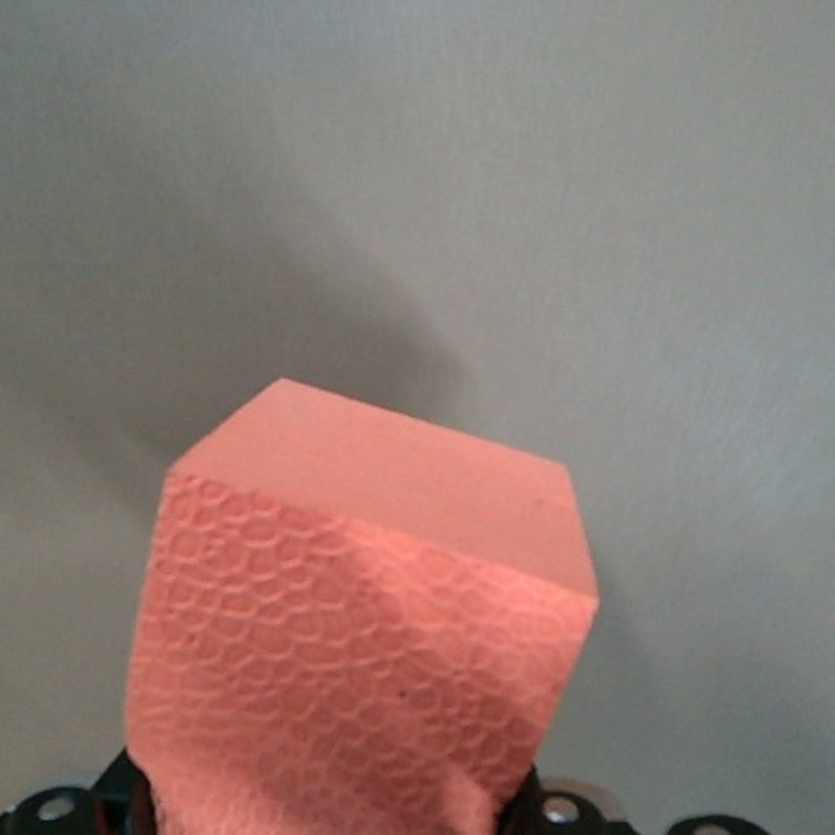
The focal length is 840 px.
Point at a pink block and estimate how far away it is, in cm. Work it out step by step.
Pixel: (371, 597)
Opposite edges: (147, 584), (549, 719)
Span in the image = sqrt((549 - 147)^2 + (719 - 584)^2) = 424 px
True span: about 5.6 cm
Distance from the camera = focal length * true span / span in the image = 840 * 5.6 / 424 = 11.1 cm
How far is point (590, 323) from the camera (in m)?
0.209
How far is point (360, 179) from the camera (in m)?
0.205
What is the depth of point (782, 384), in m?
0.208
